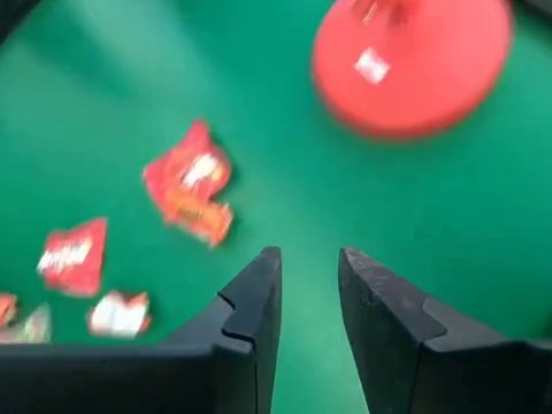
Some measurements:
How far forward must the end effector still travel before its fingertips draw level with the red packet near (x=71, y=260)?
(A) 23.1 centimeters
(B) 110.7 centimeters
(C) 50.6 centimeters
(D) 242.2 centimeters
A

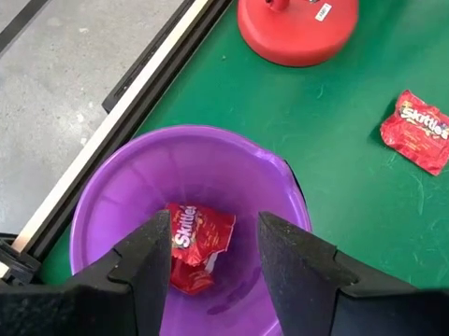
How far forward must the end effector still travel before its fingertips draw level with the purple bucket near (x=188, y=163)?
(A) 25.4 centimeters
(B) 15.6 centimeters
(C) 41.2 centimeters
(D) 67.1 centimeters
B

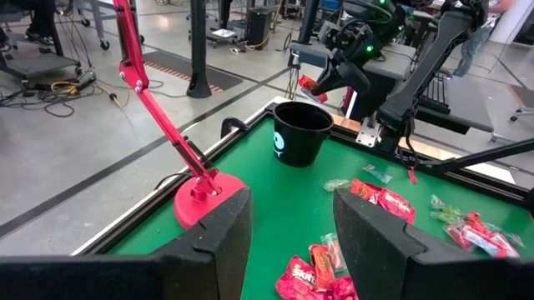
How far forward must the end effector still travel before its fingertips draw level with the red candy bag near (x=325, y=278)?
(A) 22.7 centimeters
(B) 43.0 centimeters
A

